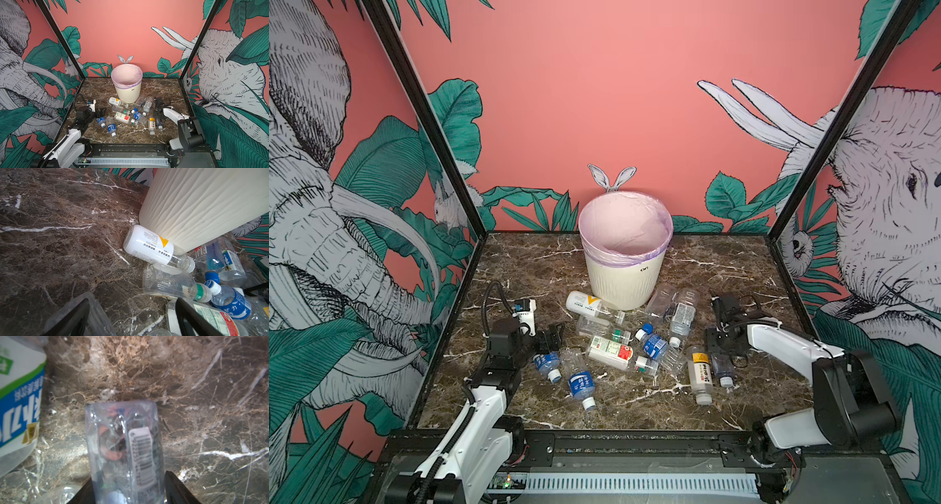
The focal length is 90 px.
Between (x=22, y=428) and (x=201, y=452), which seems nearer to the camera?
(x=22, y=428)

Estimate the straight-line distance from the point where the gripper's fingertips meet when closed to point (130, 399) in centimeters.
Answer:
7.2

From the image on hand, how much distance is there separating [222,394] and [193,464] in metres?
0.079

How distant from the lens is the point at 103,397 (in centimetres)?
9.3

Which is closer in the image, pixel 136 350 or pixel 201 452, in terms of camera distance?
pixel 136 350

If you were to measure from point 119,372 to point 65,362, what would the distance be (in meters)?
0.049

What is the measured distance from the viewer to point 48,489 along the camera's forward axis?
10.9 cm

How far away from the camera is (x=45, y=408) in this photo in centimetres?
9.2

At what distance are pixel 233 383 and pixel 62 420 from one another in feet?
0.584

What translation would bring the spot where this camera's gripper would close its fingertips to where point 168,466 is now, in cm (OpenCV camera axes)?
(4.3, -0.2, 1.8)

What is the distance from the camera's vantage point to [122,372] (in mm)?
89

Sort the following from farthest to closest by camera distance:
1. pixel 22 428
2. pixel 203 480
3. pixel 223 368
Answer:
pixel 203 480, pixel 223 368, pixel 22 428

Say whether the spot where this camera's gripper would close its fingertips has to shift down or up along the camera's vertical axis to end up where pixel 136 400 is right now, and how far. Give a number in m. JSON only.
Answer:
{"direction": "up", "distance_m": 0.071}

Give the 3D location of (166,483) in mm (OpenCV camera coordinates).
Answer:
(28, 48, 79)

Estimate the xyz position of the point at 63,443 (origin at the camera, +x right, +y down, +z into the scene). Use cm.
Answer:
(-7.4, 2.0, 10.0)

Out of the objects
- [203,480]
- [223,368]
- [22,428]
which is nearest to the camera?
[22,428]

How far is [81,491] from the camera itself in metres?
0.067

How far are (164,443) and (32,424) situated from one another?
124 millimetres

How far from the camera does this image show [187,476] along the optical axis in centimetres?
11.7

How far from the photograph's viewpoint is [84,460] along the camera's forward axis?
10.5 cm

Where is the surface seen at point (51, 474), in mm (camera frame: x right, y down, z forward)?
(-92, 54, 106)

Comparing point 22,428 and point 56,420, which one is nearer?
point 22,428

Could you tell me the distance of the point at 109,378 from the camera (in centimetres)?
9.0

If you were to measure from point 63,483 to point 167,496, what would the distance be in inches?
4.50

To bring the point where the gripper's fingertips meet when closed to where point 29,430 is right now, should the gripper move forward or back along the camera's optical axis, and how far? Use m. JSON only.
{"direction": "back", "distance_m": 0.017}

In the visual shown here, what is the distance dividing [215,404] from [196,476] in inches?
3.27

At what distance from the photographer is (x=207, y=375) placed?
94 mm
